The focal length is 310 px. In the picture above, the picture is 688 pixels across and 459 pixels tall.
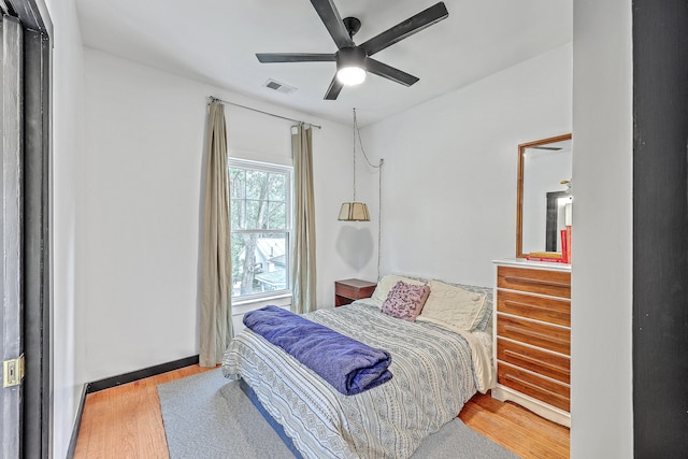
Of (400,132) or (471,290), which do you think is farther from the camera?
(400,132)

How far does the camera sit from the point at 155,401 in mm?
2420

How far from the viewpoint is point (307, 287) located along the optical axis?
3693 mm

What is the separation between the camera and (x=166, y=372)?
287cm

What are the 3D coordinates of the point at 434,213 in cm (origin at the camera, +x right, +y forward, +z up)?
(103, 346, 18)

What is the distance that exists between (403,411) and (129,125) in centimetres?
312

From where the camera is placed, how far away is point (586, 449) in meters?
0.51

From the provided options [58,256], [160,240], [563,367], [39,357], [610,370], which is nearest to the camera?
[610,370]

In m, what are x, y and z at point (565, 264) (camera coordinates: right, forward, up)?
(1.53, 2.11, -0.24)

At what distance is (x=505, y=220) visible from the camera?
2.83 m

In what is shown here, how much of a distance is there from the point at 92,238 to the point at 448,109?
11.7 ft

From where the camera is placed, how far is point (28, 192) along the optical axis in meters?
1.06

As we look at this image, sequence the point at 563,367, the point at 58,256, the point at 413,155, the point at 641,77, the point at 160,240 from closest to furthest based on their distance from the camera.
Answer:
the point at 641,77 → the point at 58,256 → the point at 563,367 → the point at 160,240 → the point at 413,155

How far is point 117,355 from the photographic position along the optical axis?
8.63 feet

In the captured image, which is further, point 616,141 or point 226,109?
point 226,109

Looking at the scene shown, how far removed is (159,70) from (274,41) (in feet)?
4.13

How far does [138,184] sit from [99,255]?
674mm

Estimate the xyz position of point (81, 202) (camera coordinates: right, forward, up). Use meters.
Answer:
(-1.95, 2.27, 0.20)

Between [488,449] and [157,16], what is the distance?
11.8ft

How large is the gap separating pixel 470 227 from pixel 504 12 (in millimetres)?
1792

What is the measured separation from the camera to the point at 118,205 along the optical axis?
8.64 feet

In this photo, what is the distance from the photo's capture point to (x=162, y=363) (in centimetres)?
286

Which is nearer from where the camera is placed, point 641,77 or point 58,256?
point 641,77
